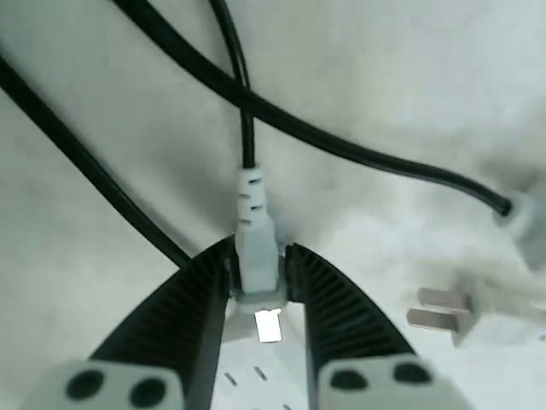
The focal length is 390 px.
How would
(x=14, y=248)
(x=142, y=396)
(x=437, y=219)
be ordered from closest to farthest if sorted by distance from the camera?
(x=142, y=396), (x=437, y=219), (x=14, y=248)

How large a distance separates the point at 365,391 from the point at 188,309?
0.156 ft

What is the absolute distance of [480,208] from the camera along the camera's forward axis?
11.6 centimetres

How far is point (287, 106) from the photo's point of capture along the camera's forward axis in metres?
0.10

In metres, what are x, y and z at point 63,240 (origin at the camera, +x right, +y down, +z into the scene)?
(-0.071, 0.014, 0.136)

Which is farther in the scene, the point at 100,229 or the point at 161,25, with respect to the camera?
the point at 100,229

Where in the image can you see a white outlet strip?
(256, 376)

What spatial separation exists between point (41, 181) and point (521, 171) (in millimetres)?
144

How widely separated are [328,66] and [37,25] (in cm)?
7.5

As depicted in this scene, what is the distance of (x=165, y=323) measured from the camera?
0.09 m

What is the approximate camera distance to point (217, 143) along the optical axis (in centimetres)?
11.2

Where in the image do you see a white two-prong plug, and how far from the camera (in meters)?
(250, 224), 0.112 meters

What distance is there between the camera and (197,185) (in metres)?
0.12

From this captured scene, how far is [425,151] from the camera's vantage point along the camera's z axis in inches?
4.26

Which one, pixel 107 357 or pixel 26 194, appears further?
pixel 26 194

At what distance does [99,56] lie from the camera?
10.3 centimetres

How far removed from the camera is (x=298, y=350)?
0.15 m

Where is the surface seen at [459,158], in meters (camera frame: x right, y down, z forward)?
(0.053, -0.011, 0.108)

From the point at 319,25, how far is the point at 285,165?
38mm
